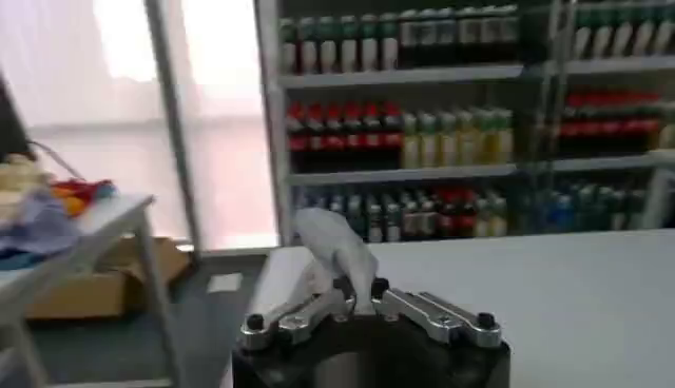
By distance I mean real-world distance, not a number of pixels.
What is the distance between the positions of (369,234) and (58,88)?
1.815m

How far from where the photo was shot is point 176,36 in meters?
1.757

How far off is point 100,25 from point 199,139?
0.716m

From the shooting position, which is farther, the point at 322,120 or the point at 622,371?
the point at 322,120

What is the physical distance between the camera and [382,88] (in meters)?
1.552

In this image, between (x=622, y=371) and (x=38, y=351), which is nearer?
(x=622, y=371)

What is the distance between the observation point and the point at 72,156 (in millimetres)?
1940

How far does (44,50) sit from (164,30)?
630 millimetres

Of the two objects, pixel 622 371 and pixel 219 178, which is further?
pixel 219 178

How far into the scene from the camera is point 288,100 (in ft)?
5.160

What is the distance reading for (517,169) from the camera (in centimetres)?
131.7

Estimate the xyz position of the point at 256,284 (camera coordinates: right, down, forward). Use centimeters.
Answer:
(-45.1, 47.2, 191.9)

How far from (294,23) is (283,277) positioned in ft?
3.340

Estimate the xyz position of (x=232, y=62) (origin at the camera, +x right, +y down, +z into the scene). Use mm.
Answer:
(-551, -706, 1804)

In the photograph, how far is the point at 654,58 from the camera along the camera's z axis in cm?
123.2

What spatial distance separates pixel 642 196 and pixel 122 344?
7.389 ft

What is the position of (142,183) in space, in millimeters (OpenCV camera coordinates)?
(-1127, -84, 1994)

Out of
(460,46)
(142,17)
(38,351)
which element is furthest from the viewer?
(142,17)

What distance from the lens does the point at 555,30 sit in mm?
1084

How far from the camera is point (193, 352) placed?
1.464 metres

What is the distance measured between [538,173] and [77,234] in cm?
135.9

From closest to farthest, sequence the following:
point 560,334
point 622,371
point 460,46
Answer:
point 622,371 < point 560,334 < point 460,46

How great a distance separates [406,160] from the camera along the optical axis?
1329 mm
